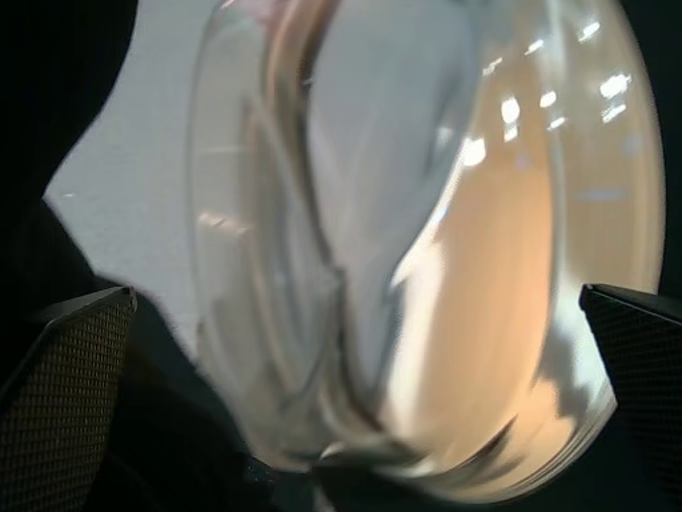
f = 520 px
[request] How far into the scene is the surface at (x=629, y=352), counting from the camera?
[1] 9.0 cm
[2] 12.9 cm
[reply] 1
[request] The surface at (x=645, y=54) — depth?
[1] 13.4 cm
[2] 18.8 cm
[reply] 1
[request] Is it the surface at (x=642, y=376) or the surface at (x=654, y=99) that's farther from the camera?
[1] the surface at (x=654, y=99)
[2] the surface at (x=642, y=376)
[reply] 1
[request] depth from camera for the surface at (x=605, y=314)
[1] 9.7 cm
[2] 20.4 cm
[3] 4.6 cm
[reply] 1
